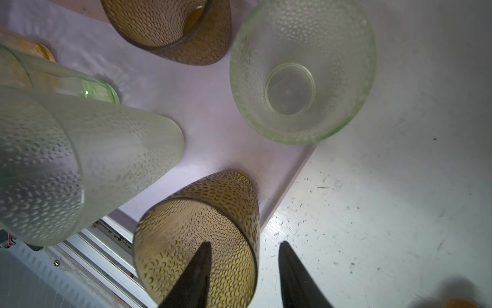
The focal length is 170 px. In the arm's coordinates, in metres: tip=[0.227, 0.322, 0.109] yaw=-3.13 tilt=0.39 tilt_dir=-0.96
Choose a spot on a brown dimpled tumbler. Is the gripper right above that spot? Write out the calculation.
Brown dimpled tumbler: pixel (213, 191)
Going straight down, the gripper lands at: (262, 187)
Gap right in the image ~ -0.022 m
Gap up in the image ~ 0.024 m, after correcting for the viewing angle (in raw pixels, the point is below the landing spot)
Image right, in the arm's axes = (cos(yaw), sin(yaw)) = (cos(-3.13), sin(-3.13)) = (-1.000, -0.012)
Image up, in the arm's axes = (-sin(yaw), cos(yaw)) = (0.012, -1.000)
Move = gap right * image right + gap up * image up = -0.022 * (-1.000, -0.012) + 0.024 * (0.012, -1.000) = (0.022, -0.024) m
Goal = tip + move = (0.227, 0.322) + (0.022, -0.024) = (0.249, 0.298) m
Length of the move = sqrt(0.022**2 + (-0.024)**2) = 0.033 m
Lined up (within 0.02 m)? 0.033 >= 0.02, so no
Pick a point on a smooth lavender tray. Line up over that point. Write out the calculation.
Smooth lavender tray: pixel (203, 106)
Going straight down, the gripper lands at: (262, 187)
Gap right in the image ~ -0.064 m
Gap up in the image ~ 0.080 m
Image right, in the arm's axes = (cos(yaw), sin(yaw)) = (cos(-3.13), sin(-3.13)) = (-1.000, -0.012)
Image up, in the arm's axes = (-sin(yaw), cos(yaw)) = (0.012, -1.000)
Move = gap right * image right + gap up * image up = -0.064 * (-1.000, -0.012) + 0.080 * (0.012, -1.000) = (0.065, -0.079) m
Goal = tip + move = (0.227, 0.322) + (0.065, -0.079) = (0.292, 0.243) m
Length of the move = sqrt(0.065**2 + (-0.079)**2) = 0.102 m
Lined up before moving (within 0.02 m)? 0.102 >= 0.02, so no
